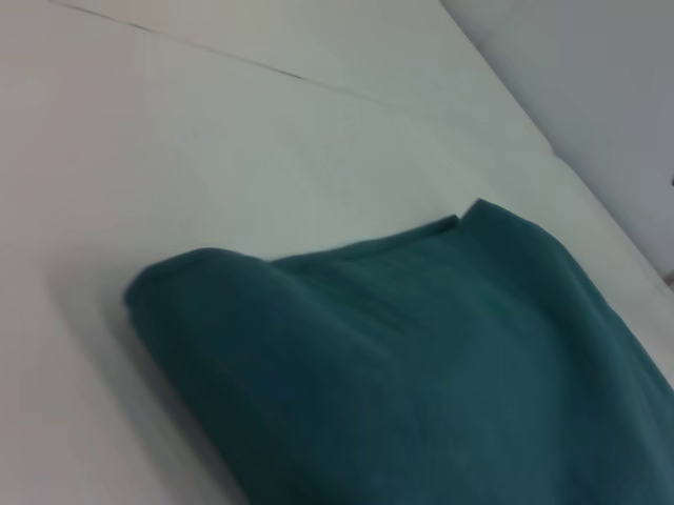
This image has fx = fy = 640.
Q: The spot at pixel [663, 266] and the spot at pixel [210, 71]: which one is nearer to the camera? Answer in a sentence.
A: The nearer to the camera, of the spot at pixel [663, 266] and the spot at pixel [210, 71], is the spot at pixel [210, 71].
Q: Of the spot at pixel [379, 274] and the spot at pixel [398, 59], which has the smaller depth? Answer in a sentence.
A: Between the spot at pixel [379, 274] and the spot at pixel [398, 59], the lens is nearest to the spot at pixel [379, 274].
Q: I'd like the distance from the camera to the spot at pixel [162, 80]. (Unit: mm) Answer in a sentence.
A: The spot at pixel [162, 80] has a depth from the camera of 311 mm.
Q: Please tell me the depth of the spot at pixel [649, 64] as seen from the camera. (Unit: mm) Answer in a sentence.
A: The spot at pixel [649, 64] appears at a camera distance of 704 mm.
Q: Say the depth of the spot at pixel [50, 40]. (Unit: mm) Answer in a sentence.
A: Relative to the camera, the spot at pixel [50, 40] sits at a depth of 274 mm.
